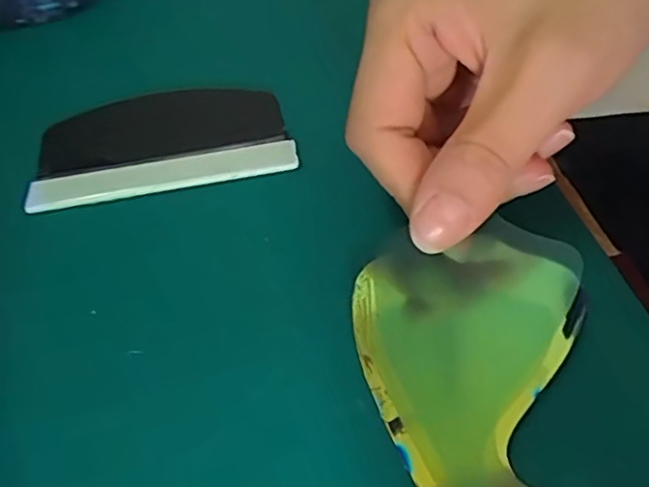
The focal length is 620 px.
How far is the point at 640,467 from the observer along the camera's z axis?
0.505 ft

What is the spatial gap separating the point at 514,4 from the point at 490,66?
0.057ft

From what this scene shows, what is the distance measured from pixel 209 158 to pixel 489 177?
0.338 feet

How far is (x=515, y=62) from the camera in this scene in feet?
0.536

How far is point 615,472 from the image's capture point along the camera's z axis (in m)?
0.152

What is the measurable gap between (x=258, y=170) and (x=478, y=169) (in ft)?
0.276

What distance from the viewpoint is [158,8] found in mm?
311

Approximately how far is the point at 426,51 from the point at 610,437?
0.112 meters

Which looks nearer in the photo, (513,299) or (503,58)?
(503,58)

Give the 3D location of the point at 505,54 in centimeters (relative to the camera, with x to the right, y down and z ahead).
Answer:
(4.8, -5.0, 16.5)

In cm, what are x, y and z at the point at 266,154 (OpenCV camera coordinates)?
(-2.1, -3.2, 22.1)

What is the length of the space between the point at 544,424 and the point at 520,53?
0.096 meters

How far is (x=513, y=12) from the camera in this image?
6.52 inches

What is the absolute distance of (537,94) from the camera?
16.1 centimetres

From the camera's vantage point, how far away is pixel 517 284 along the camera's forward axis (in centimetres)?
19.9

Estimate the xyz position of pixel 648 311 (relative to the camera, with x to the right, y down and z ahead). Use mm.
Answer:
(95, 20, 182)

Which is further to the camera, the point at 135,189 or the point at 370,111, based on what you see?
the point at 135,189

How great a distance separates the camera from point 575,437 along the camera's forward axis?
0.157m

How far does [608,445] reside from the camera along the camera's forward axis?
157mm

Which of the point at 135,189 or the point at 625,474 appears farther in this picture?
the point at 135,189

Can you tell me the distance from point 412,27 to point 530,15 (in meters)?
0.031
